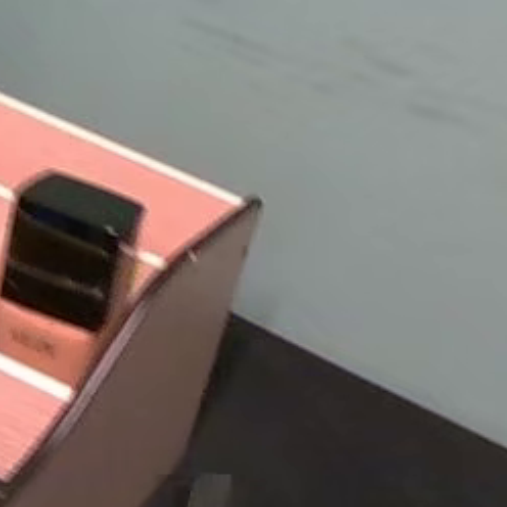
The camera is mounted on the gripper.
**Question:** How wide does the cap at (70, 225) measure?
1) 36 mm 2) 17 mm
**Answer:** 1

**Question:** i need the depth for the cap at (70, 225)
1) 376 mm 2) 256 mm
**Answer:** 2

